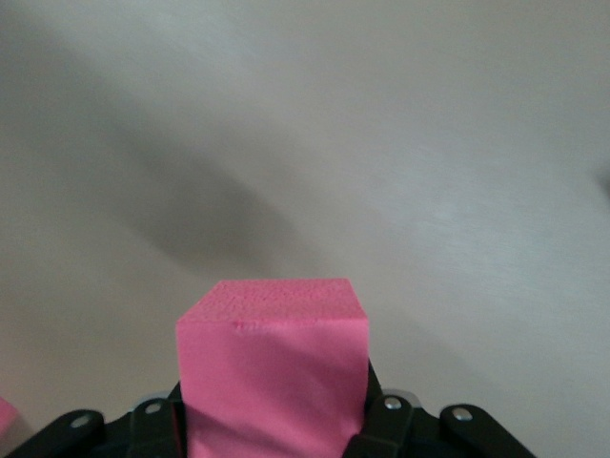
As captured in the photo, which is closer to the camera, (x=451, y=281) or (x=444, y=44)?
(x=444, y=44)

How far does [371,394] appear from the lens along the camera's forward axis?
0.394 feet

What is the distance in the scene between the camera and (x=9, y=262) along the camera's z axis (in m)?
0.32

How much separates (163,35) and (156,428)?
285 millimetres

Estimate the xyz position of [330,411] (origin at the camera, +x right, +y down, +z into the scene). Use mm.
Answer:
(7, 57, 116)

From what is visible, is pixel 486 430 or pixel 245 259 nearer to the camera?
pixel 486 430

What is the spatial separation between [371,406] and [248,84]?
0.25 m

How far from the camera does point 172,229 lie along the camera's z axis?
12.10 inches

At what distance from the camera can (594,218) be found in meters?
0.28

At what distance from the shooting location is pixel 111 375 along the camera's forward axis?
33.3 centimetres

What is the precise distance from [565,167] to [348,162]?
0.542 feet

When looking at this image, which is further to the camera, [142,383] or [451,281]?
[142,383]

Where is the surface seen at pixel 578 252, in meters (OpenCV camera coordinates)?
(0.213, 0.017, 0.287)

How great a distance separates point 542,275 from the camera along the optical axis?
0.29m

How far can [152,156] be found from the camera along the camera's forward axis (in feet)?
0.98

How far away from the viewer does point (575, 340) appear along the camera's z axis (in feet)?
0.98

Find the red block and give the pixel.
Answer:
[271,373]

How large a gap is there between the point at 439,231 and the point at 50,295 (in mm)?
339
